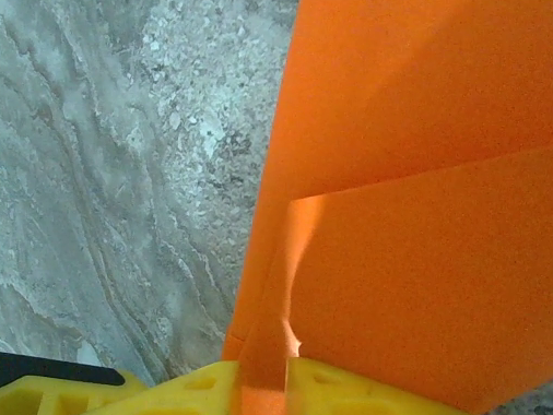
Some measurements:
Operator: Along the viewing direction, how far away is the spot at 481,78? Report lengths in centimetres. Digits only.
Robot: 6.2
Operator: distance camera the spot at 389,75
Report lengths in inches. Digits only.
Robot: 2.7
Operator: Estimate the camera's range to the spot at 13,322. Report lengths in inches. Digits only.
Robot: 7.5
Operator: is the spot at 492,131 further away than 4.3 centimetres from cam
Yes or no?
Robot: yes
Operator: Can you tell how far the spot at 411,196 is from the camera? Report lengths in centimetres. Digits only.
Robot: 6.7
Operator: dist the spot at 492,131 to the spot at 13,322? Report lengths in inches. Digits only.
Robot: 8.3
